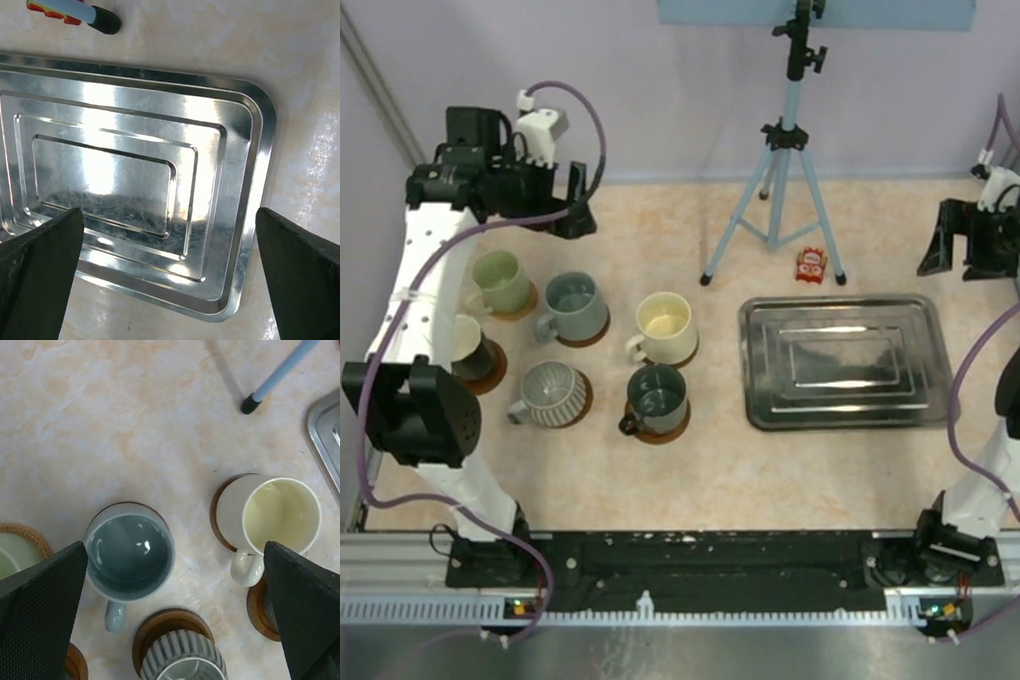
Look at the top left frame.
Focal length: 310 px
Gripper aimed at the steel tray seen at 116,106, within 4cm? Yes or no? no
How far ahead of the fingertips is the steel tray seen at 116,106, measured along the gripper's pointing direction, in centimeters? Looks like 16.5cm.
